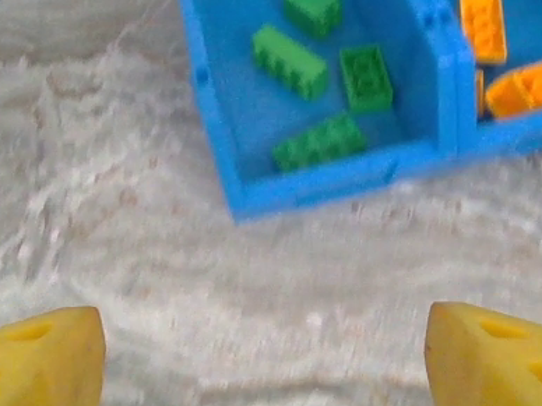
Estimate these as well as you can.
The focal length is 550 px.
[request] In image coordinates where y increases downward, which object has the smaller y value: the green brick seen at 335,138 or the green lego seen at 313,6?
[reply] the green lego
[request] If the green brick seen at 335,138 were moved to the opposite side of the gripper, would it then be to the left of the gripper from the camera's view?
[reply] yes
